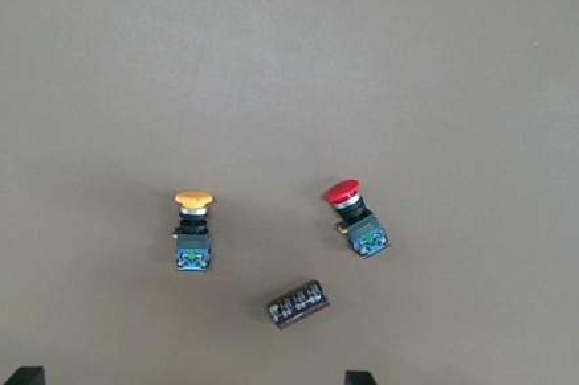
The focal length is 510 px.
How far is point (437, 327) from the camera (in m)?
0.570
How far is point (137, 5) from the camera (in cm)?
52.0
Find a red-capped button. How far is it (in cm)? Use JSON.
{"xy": [343, 189], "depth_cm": 52.7}
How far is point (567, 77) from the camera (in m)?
0.527
